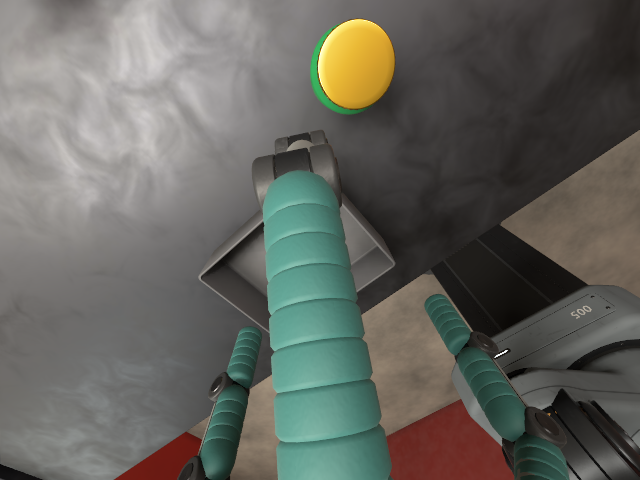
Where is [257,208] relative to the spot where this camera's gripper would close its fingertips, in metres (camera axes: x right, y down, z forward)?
(-0.084, -0.059, 0.176)

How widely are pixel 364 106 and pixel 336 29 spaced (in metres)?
0.05

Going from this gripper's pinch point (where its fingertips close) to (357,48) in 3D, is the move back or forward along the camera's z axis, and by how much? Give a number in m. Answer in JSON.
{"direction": "forward", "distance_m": 0.024}

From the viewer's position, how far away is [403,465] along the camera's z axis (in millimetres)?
1839

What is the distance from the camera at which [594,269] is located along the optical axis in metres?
1.45

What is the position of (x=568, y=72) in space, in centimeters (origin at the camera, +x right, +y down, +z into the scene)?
(25.6, -17.3, 29.5)

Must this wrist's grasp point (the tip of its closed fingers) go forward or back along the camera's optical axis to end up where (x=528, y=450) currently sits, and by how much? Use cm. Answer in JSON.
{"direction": "back", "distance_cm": 7.1}

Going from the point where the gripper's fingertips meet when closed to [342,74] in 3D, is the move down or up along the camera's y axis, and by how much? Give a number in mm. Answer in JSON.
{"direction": "up", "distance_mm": 139}

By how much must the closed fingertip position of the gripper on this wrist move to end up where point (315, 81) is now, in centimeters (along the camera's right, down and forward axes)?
(-1.1, -14.9, 5.7)

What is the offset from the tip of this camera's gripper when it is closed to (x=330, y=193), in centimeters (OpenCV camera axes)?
(-0.5, -3.0, -11.9)

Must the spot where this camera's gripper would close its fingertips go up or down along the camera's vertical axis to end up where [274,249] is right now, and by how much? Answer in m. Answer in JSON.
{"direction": "up", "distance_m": 0.019}

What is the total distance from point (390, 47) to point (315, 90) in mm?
67

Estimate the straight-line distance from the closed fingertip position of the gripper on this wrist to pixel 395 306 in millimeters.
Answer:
1435

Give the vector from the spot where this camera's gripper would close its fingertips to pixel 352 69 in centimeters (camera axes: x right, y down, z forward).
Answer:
(1.6, -14.2, 2.9)

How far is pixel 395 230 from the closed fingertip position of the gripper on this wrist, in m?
0.22

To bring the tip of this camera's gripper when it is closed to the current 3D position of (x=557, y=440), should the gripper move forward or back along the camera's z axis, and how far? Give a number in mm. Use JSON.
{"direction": "back", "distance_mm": 69}

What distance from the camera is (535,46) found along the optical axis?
0.931 ft

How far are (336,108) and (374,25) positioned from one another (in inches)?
2.50

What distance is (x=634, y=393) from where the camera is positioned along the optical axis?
335 millimetres

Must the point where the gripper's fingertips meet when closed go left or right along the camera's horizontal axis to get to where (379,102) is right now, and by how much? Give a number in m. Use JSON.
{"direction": "right", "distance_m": 0.055}
